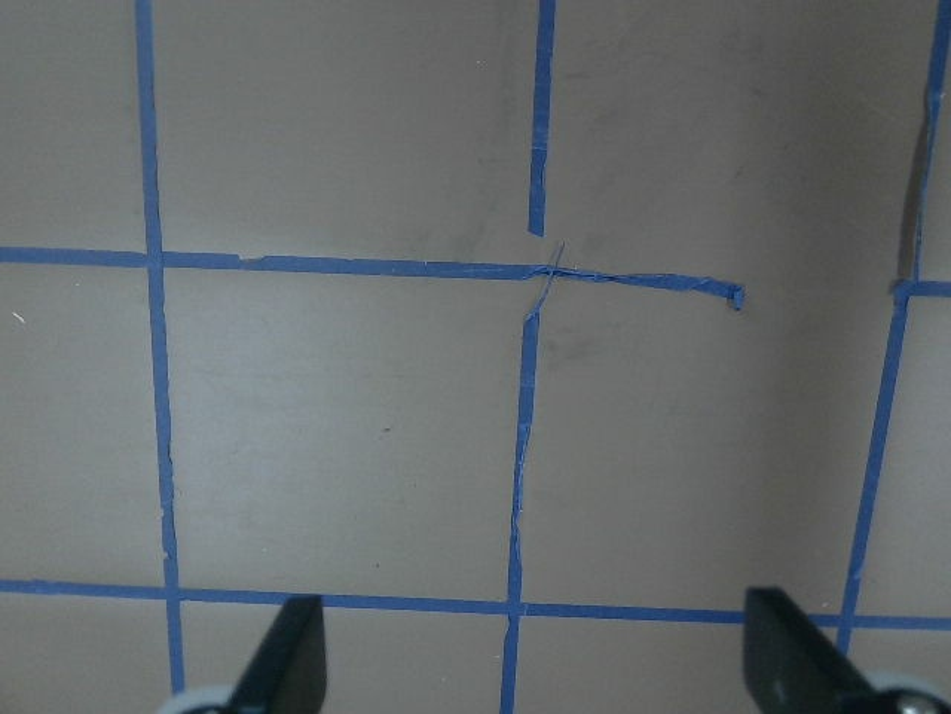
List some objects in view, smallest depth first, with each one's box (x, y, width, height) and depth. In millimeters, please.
- blue tape: [528, 0, 28, 237], 431 mm
- blue tape: [165, 251, 579, 58], 440 mm
- blue tape: [0, 247, 147, 21], 444 mm
- blue tape: [135, 0, 51, 693], 473 mm
- blue tape: [853, 616, 98, 16], 487 mm
- blue tape: [525, 602, 315, 26], 490 mm
- blue tape: [181, 589, 326, 27], 493 mm
- blue tape: [0, 580, 166, 21], 494 mm

